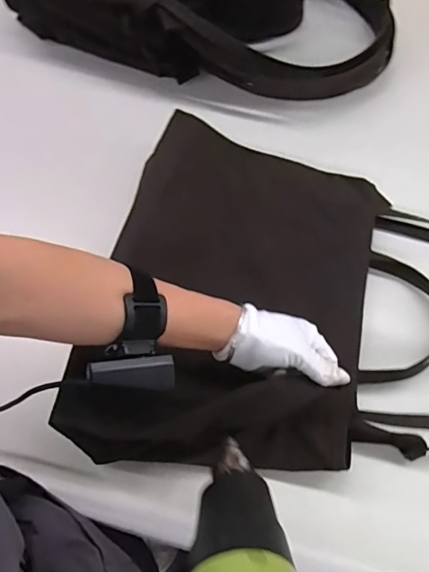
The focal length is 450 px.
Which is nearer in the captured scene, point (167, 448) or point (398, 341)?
point (167, 448)

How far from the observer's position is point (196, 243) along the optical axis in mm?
529

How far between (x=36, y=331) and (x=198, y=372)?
0.553 feet

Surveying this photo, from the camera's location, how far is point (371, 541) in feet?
1.362

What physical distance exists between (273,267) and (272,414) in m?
0.184

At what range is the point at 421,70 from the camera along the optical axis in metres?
0.658

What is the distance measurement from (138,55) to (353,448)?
0.571m

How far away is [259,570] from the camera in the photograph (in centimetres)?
23.7

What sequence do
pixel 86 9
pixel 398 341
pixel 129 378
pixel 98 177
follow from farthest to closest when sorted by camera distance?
1. pixel 98 177
2. pixel 86 9
3. pixel 398 341
4. pixel 129 378

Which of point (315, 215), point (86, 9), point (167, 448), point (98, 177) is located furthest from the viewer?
point (98, 177)

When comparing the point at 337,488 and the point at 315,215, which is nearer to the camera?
the point at 337,488

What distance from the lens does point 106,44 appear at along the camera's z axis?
2.196 feet

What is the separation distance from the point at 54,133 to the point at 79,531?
65.5 cm

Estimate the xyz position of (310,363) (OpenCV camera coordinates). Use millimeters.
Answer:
(91, 75, 415)

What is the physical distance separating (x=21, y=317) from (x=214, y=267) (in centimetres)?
24.4

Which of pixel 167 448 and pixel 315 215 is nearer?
pixel 167 448

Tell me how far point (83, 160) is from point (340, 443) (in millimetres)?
658

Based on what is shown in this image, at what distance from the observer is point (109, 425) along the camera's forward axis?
405mm

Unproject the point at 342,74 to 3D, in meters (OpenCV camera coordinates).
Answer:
(0.180, -0.287, 0.645)

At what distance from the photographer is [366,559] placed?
1.341 ft

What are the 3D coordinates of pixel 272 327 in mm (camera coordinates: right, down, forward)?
(56, 41, 423)

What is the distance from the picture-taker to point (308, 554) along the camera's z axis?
420 millimetres

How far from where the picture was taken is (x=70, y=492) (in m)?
0.448
